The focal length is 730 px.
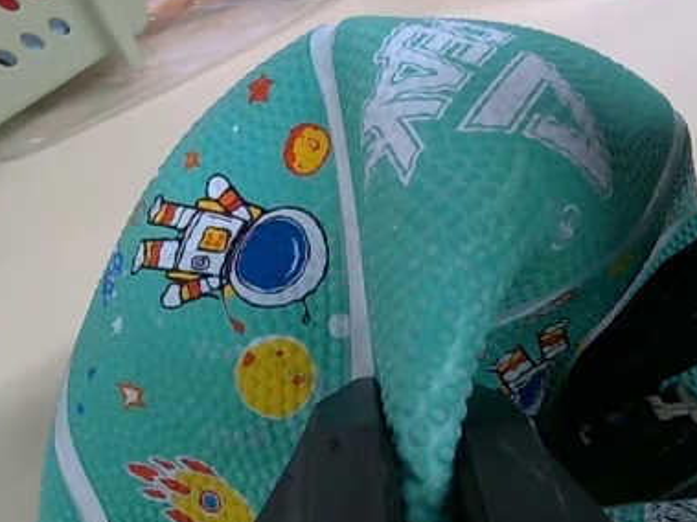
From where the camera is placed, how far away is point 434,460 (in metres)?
0.07

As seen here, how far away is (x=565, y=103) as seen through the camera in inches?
4.46

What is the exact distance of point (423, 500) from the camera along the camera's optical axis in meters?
0.07

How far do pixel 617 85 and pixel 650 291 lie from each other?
0.04 metres

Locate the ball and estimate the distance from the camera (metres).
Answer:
[300,256], 0.121 metres

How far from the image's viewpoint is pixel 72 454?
12.6 cm

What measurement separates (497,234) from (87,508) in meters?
0.09

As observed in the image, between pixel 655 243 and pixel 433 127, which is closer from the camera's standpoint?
pixel 433 127

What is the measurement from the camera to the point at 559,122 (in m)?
0.11

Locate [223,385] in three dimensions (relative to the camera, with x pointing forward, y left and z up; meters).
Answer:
(0.120, 0.021, -0.021)

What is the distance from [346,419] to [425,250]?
0.02 m

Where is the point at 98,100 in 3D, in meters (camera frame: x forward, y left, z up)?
(0.386, 0.131, 0.084)

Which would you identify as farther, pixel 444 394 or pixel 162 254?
pixel 162 254

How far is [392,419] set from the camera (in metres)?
0.07

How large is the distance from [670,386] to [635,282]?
0.081 ft

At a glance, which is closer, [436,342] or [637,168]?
[436,342]

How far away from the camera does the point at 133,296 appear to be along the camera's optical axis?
131 mm

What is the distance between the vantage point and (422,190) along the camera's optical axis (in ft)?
0.30
